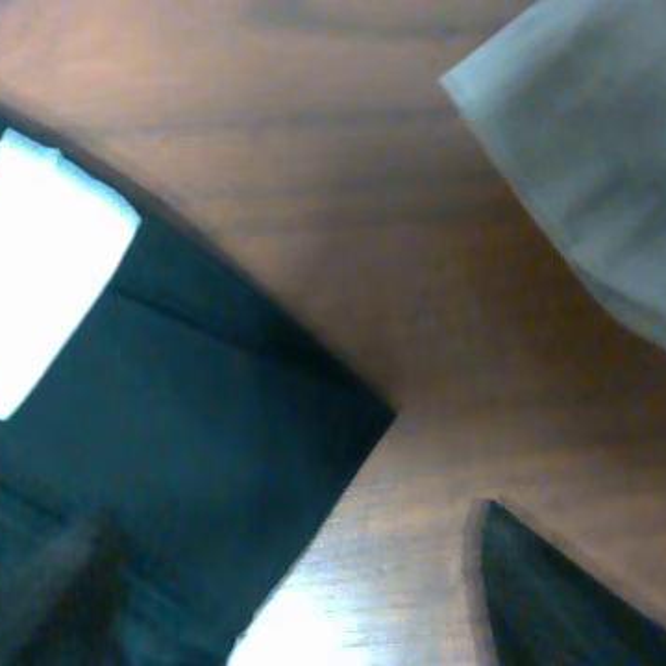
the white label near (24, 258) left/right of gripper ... left
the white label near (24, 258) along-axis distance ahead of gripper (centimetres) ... 8.0
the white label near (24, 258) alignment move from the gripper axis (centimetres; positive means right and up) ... -7.2, 2.3
